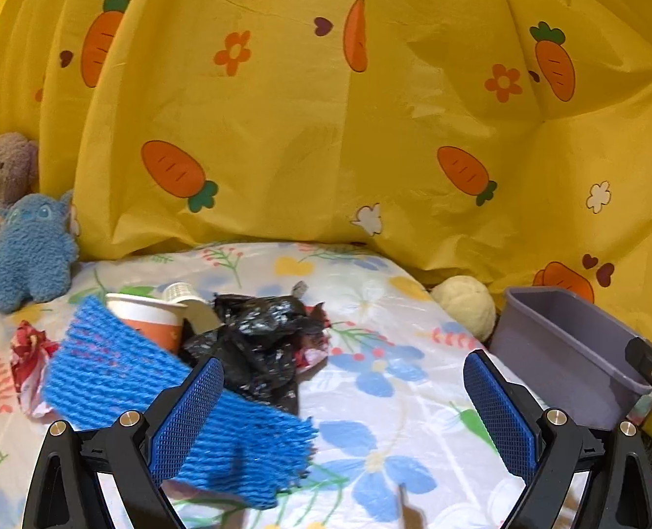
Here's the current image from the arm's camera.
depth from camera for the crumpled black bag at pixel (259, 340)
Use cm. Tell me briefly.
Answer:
About 22.4 centimeters.
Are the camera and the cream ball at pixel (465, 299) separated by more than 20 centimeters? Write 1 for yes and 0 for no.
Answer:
1
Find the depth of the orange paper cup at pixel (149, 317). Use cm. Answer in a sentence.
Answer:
It's 18.3 centimeters away.
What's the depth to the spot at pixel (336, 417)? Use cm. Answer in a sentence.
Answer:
It's roughly 22.9 centimeters from the lens.
